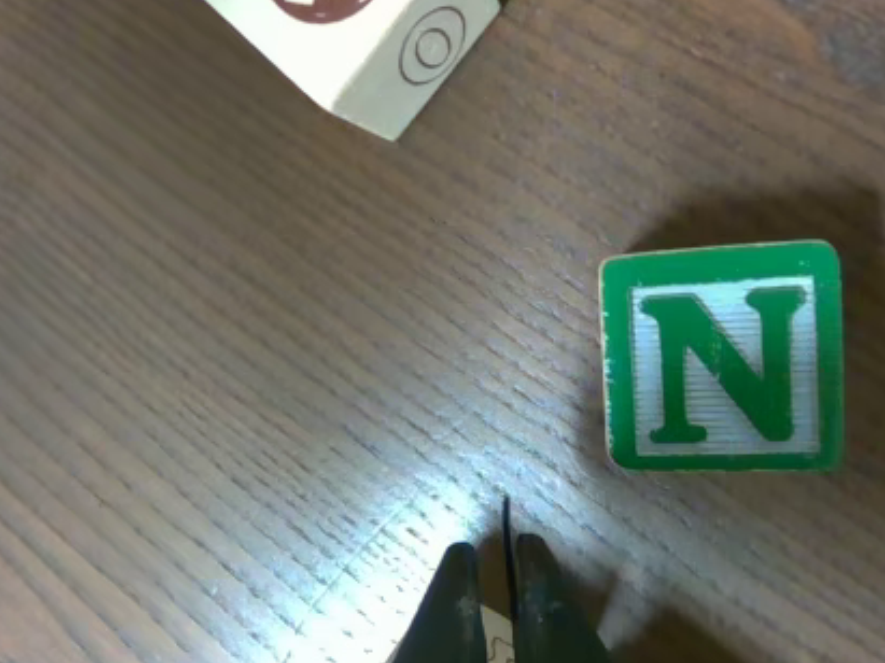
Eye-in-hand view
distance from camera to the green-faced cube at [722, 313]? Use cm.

8.8 cm.

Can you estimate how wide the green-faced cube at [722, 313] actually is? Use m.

0.029 m.

